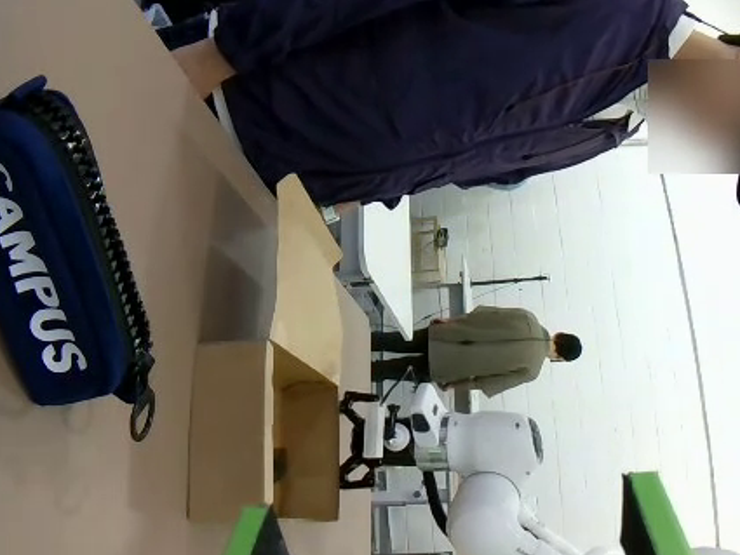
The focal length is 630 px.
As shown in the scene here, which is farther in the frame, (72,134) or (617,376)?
(617,376)

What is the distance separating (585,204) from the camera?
14.759 ft

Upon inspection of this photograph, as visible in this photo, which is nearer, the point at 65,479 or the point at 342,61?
the point at 65,479

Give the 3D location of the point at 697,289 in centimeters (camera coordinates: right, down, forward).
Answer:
(230.8, 6.1, 404.7)

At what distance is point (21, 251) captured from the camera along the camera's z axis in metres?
0.354

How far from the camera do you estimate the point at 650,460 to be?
12.437ft

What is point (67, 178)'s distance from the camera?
32.9 cm

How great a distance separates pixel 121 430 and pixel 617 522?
157.99 inches

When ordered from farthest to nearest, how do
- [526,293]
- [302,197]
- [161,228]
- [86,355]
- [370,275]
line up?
[526,293]
[370,275]
[302,197]
[161,228]
[86,355]

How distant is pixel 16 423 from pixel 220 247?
1.223ft

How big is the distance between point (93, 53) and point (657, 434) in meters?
4.170

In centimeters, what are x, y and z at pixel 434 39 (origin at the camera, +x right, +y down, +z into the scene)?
(7.7, -30.8, 77.1)

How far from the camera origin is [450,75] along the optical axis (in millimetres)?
789

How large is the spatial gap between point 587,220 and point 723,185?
1.128 meters

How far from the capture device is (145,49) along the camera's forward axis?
57.3 cm

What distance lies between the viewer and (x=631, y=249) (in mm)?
4285

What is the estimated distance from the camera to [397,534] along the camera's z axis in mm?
3756

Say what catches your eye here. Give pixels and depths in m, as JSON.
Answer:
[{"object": "box", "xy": [253, 449], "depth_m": 0.592}, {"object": "pouch", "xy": [46, 265], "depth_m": 0.359}]
